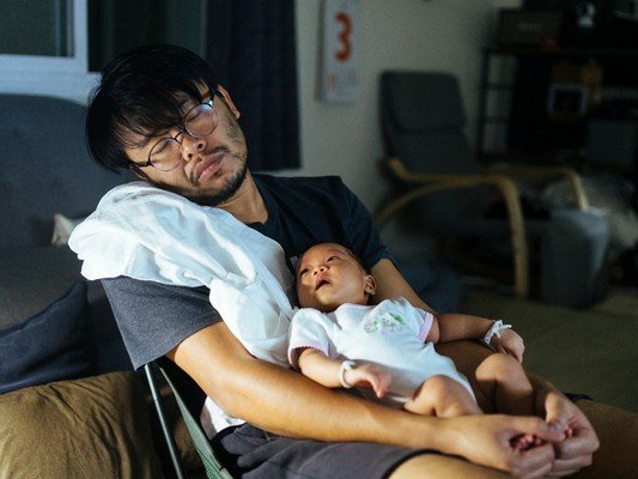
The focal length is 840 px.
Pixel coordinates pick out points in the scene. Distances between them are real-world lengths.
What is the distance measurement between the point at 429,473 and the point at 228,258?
1.56ft

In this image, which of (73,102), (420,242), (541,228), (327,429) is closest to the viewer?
(327,429)

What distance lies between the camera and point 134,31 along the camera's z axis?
8.94 ft

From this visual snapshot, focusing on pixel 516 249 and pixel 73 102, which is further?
pixel 516 249

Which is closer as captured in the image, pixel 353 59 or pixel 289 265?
pixel 289 265

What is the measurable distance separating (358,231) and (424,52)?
295 centimetres

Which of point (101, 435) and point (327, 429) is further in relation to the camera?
point (101, 435)

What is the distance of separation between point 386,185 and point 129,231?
3.00 meters

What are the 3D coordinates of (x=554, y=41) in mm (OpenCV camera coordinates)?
(1272, -1068, 4519)

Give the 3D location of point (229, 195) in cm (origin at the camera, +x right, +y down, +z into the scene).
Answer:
(-15, -7, 141)

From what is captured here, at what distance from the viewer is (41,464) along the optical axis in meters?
1.31

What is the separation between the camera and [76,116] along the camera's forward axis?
90.9 inches

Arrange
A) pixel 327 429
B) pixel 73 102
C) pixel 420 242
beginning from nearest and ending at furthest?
1. pixel 327 429
2. pixel 73 102
3. pixel 420 242

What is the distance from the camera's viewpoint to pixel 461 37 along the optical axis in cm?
460

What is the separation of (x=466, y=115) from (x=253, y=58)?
186 cm

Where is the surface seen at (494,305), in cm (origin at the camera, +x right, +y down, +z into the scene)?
(65, 24, 309)

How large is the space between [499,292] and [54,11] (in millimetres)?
2375

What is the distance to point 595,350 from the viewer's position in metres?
2.57

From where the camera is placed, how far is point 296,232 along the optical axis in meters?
1.50

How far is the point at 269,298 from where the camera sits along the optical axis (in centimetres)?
127

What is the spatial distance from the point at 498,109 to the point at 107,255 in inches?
162

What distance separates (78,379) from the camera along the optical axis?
1.52m

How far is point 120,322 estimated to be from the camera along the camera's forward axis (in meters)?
1.27
